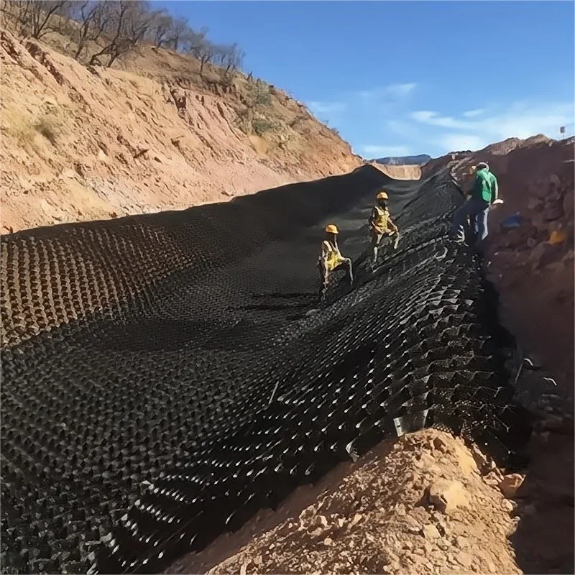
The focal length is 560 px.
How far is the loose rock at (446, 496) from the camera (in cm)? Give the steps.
Edges: (428, 496), (470, 497)
Physical size ≈ 25.1 cm
Size in pixels = √((470 − 428)² + (497 − 496)²) = 42 px
Depth = focal length × physical size ÷ size in pixels = 560 × 25.1 ÷ 42 = 334.7 cm
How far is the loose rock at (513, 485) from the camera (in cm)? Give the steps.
Edges: (519, 474), (506, 497)
Physical size ≈ 17.6 cm
Size in pixels = √((519 − 506)² + (497 − 474)²) = 26 px
Depth = focal length × physical size ÷ size in pixels = 560 × 17.6 ÷ 26 = 379.1 cm
